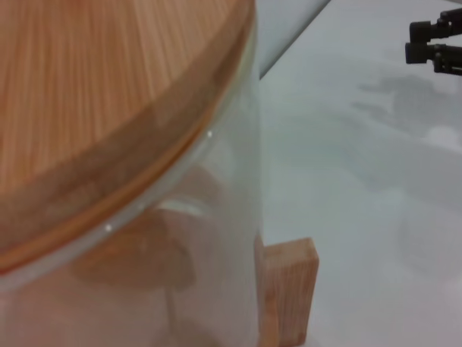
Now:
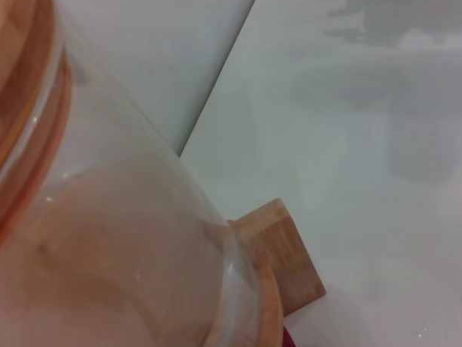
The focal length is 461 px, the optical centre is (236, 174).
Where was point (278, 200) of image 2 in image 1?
[309, 239]
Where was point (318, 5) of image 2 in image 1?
[353, 74]
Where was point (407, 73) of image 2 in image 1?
[422, 160]
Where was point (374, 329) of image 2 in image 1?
out of view
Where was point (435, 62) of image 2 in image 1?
[449, 159]
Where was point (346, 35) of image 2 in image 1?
[373, 109]
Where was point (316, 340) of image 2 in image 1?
out of view
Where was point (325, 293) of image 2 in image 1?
[304, 343]
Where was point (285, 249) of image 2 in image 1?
[296, 290]
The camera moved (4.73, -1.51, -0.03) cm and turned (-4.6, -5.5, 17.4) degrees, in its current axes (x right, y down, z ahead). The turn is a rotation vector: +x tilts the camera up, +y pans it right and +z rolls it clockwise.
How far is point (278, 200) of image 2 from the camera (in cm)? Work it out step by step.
Match in image 1: (309, 239)
Lens distortion: small
Without the rotation = (309, 239) rotated by (4.6, 5.5, -17.4) degrees = (365, 171)
Disparity in x = 365 − 278 = 87 px
Pixels from centre = 365 − 236 = 129 px
Depth = (focal length × move right − pixels from centre × move ahead) / disparity = (461 × 4.73 − 129 × (-0.03)) / 87 = (2180.53 − (-3.87)) / 87 = 2184.4 / 87 = 25.1 cm
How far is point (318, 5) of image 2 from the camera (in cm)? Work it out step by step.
Match in image 1: (353, 74)
Lens distortion: small
Without the rotation = (353, 74) rotated by (4.6, 5.5, -17.4) degrees = (361, -7)
Disparity in x = 361 − 318 = 43 px
Pixels from centre = 361 − 236 = 125 px
Depth = (focal length × move right − pixels from centre × move ahead) / disparity = (461 × 4.73 − 125 × (-0.03)) / 43 = (2180.53 − (-3.75)) / 43 = 2184.28 / 43 = 50.8 cm
